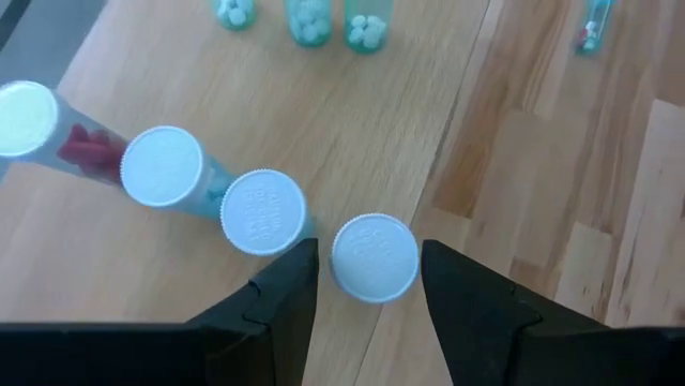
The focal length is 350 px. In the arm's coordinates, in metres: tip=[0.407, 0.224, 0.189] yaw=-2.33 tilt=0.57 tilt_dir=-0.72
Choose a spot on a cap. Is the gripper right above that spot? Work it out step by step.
Cap: pixel (375, 257)
Spot straight below the gripper: (376, 256)
Error right in the picture ≈ -0.001 m
Error up in the picture ≈ -0.001 m
Picture right, in the arm's axes = (cos(yaw), sin(yaw)) = (cos(-2.33), sin(-2.33)) = (-0.688, -0.725)
Picture up, in the arm's axes = (-sin(yaw), cos(yaw)) = (0.725, -0.688)
Move = error right × picture right + error up × picture up = -0.001 × (-0.688, -0.725) + (-0.001) × (0.725, -0.688) = (0.000, 0.001) m
New position = tip + move = (0.407, 0.224) + (0.000, 0.001) = (0.407, 0.225) m
Length of the move = √(0.000² + 0.001²) = 0.001 m
Lined up (within 0.02 m)? 0.001 < 0.02, so yes
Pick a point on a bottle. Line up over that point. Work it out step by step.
Bottle: pixel (365, 42)
Spot straight below the gripper: (376, 256)
Error right in the picture ≈ -0.001 m
Error up in the picture ≈ 0.108 m
Picture right, in the arm's axes = (cos(yaw), sin(yaw)) = (cos(-2.33), sin(-2.33)) = (-0.688, -0.725)
Picture up, in the arm's axes = (-sin(yaw), cos(yaw)) = (0.725, -0.688)
Move = error right × picture right + error up × picture up = -0.001 × (-0.688, -0.725) + 0.108 × (0.725, -0.688) = (0.079, -0.074) m
New position = tip + move = (0.407, 0.224) + (0.079, -0.074) = (0.486, 0.150) m
Length of the move = √(0.079² + (-0.074)²) = 0.108 m
Lined up before the move (within 0.02 m)? 0.108 ≥ 0.02, so no
